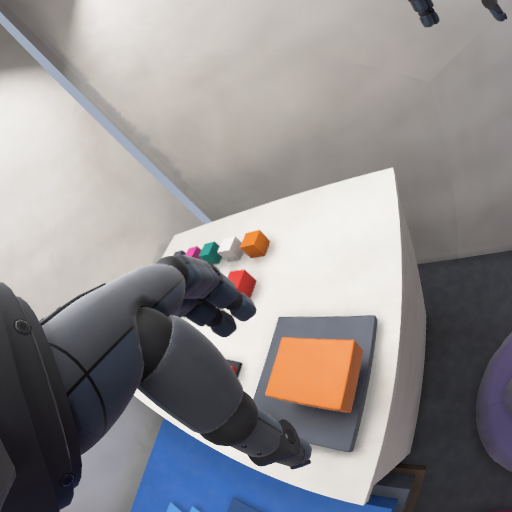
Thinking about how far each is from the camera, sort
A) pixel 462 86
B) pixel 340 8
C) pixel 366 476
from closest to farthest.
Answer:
pixel 366 476 → pixel 340 8 → pixel 462 86

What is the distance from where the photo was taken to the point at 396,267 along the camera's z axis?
0.367 m

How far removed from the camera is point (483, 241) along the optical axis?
843mm

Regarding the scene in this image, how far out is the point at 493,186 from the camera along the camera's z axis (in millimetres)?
635

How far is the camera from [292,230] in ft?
1.924

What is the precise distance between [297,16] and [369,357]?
79.5 centimetres

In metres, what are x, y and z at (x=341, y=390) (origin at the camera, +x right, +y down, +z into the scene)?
(0.089, 0.140, 0.232)

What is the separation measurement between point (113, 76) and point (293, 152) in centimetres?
79.8

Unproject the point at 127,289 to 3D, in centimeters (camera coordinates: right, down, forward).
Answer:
(-3.9, 1.0, 7.1)

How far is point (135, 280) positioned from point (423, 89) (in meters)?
0.835

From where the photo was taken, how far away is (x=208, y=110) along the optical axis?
0.815m

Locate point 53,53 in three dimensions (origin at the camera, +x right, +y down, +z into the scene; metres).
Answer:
(-0.914, -0.914, 0.633)

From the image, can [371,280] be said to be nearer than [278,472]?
No

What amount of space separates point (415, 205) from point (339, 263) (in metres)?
0.672

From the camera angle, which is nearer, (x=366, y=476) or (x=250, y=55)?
(x=366, y=476)

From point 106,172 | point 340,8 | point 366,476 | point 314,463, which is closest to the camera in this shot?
point 366,476

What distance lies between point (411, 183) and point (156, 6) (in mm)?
1069

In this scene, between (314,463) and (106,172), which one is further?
(106,172)

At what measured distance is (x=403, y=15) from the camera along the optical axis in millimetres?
367

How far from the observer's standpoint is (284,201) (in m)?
0.684

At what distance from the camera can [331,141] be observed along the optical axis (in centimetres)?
78.5

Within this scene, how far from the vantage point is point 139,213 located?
0.994m

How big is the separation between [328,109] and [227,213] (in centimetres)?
74.1
